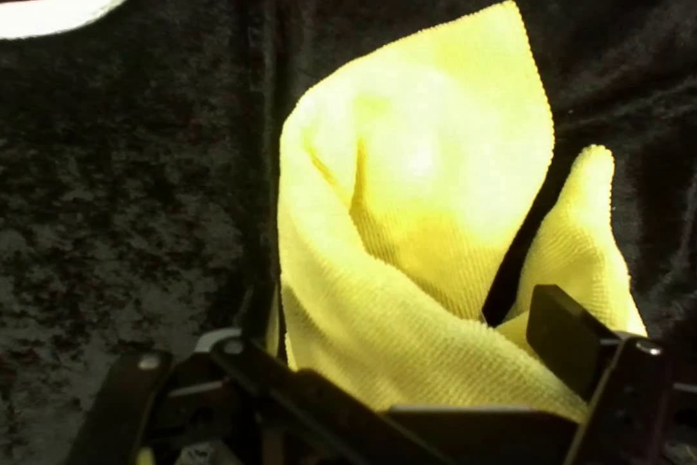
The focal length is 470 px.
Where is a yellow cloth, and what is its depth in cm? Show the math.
Pixel: (417, 194)
Edges: (280, 260), (609, 199)
Size in pixels = sqrt((609 - 280)**2 + (260 - 199)**2) = 335 px
Real size ~ 13.0 cm
Depth = focal length * real size / size in pixels = 470 * 13.0 / 335 = 18.2 cm
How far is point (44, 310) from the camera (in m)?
0.237
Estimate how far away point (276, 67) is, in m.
0.203
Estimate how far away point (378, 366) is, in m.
0.155
